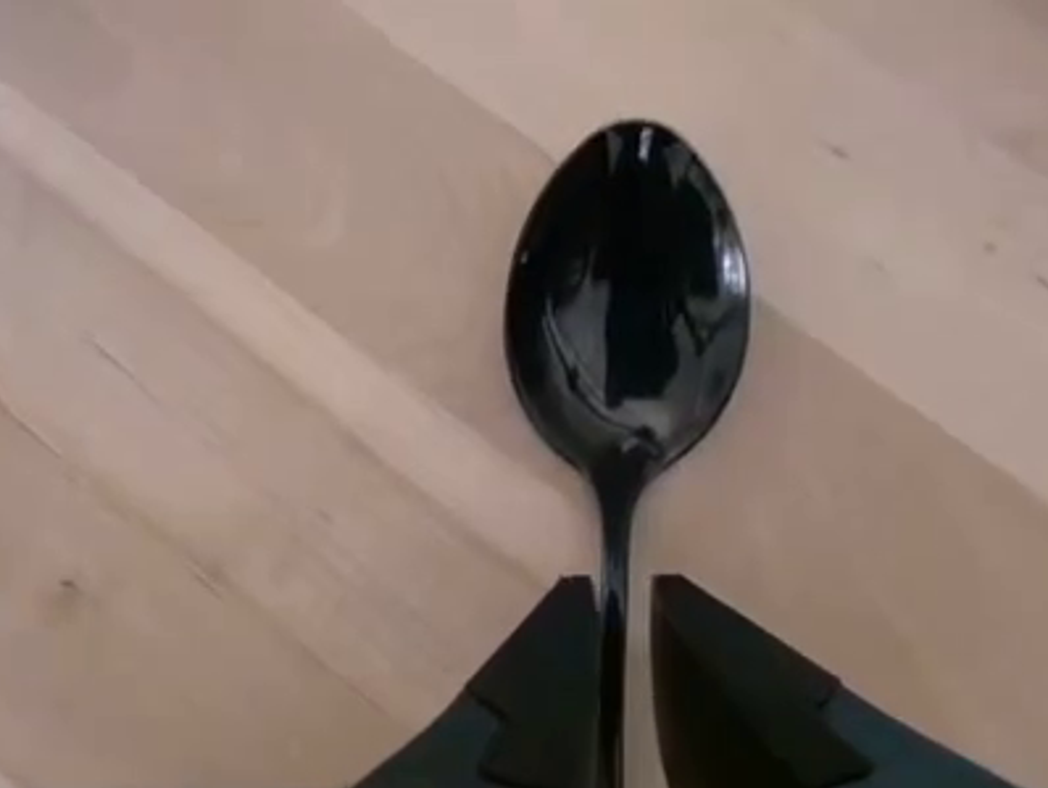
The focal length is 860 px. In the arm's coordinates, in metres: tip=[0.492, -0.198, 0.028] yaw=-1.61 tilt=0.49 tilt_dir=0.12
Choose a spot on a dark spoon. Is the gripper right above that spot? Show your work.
Dark spoon: at (630, 285)
Going straight down, the gripper lands at: (636, 609)
Error right in the image ≈ 0.000 m
Error up in the image ≈ 0.050 m
Image right, in the arm's axes = (cos(yaw), sin(yaw)) = (cos(-1.61), sin(-1.61)) = (-0.039, -0.999)
Image up, in the arm's axes = (-sin(yaw), cos(yaw)) = (0.999, -0.039)
Move = error right * image right + error up * image up = 0.000 * (-0.039, -0.999) + 0.050 * (0.999, -0.039) = (0.050, -0.002) m
New position = tip + move = (0.492, -0.198) + (0.050, -0.002) = (0.542, -0.200) m
Distance to move = sqrt(0.050^2 + (-0.002)^2) = 0.050 m
Lined up (within 0.02 m)? 0.050 >= 0.02, so no
